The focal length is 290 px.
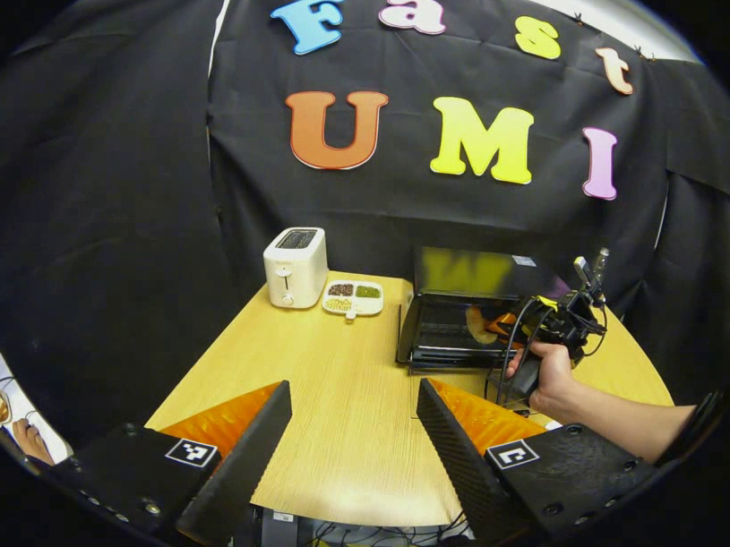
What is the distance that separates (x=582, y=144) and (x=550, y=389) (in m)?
0.87

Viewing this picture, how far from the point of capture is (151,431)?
0.07 meters

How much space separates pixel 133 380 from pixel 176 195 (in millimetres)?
622

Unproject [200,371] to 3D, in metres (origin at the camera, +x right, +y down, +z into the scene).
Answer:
(-0.291, 0.200, 0.419)

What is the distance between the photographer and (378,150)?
0.74 m

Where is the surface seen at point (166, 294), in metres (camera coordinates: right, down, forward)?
(-0.576, 0.075, 0.684)

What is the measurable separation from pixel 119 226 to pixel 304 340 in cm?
55.9

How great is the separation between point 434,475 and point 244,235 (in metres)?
0.88

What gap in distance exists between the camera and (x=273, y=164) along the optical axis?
2.452 feet

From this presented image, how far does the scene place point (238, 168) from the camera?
740mm

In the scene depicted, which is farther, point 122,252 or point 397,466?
point 122,252

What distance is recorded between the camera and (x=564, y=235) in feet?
2.52

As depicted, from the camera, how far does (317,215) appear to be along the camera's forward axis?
0.83 metres

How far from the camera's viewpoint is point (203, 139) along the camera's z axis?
0.65 metres

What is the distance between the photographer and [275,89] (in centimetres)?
64.4

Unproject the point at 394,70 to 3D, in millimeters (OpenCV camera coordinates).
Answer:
(88, -668, 628)

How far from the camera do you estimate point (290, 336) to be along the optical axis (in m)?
0.54

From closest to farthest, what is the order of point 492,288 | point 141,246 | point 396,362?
1. point 492,288
2. point 396,362
3. point 141,246

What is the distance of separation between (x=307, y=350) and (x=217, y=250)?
0.55 meters

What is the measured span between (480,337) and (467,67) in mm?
837

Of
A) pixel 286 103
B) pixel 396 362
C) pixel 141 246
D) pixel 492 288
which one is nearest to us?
pixel 492 288

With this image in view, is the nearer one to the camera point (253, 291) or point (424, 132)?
point (424, 132)
